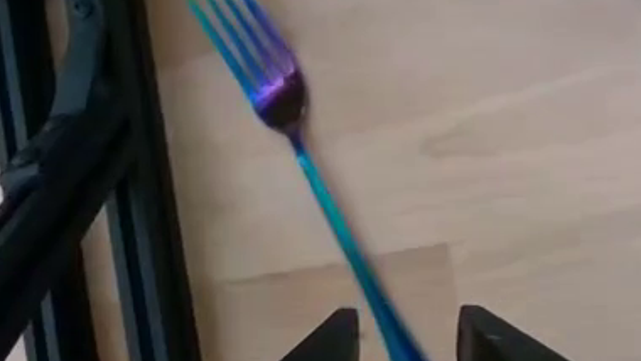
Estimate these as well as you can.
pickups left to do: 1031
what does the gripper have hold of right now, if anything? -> nothing, it looks open
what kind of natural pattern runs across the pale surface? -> woodgrain
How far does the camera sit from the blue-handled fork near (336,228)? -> 0.209m
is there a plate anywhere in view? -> no, there's no plate
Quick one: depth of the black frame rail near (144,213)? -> 0.221m
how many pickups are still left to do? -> 1031 pickups
